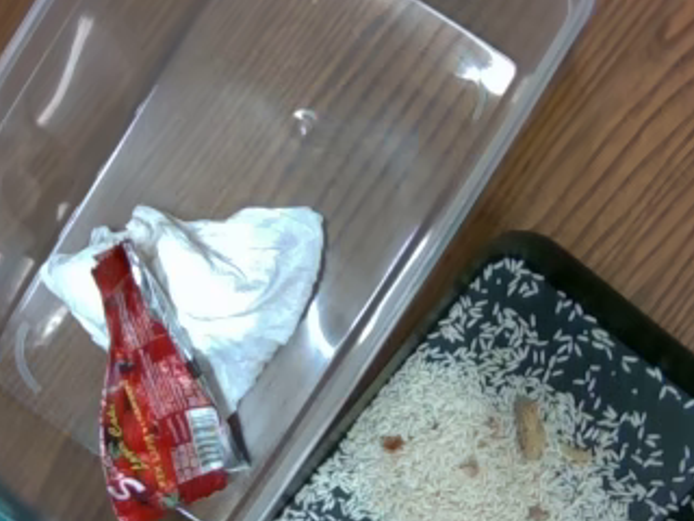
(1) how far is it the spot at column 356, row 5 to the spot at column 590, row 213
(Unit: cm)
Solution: About 16cm
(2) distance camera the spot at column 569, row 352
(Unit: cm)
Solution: About 35cm
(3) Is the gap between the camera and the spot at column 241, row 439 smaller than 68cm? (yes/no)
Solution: Yes
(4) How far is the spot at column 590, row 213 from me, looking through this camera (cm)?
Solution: About 35cm
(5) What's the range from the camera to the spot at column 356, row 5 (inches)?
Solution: About 15in
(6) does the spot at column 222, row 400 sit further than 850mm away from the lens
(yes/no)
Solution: No
